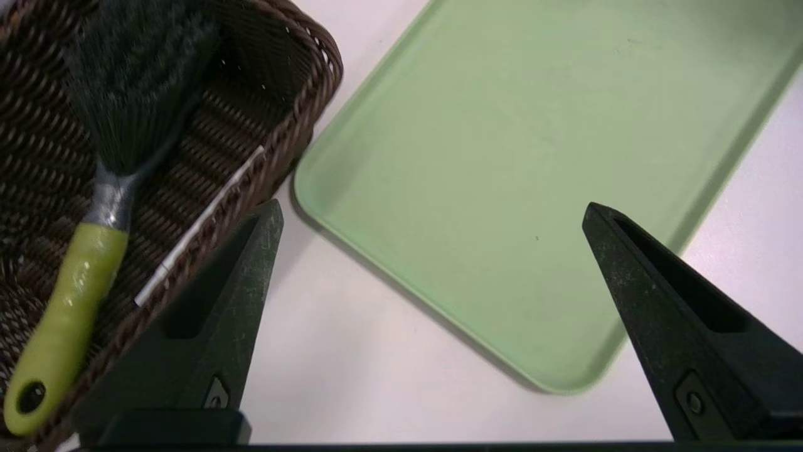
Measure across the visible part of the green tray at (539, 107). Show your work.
Real size ≈ 27.3 cm
Opposite edges: (410, 27), (703, 215)
Size in pixels = √((703 - 410)² + (215 - 27)²) = 348 px
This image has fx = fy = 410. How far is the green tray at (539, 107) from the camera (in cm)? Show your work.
Depth = focal length · real size / size in pixels = 410 · 27.3 / 348 = 32.2 cm
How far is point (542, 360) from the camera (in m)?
0.288
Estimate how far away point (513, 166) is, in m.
0.315
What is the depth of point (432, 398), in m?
0.291
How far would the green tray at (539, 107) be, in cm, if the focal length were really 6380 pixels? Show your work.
Depth = focal length · real size / size in pixels = 6380 · 27.3 / 348 = 500.5 cm
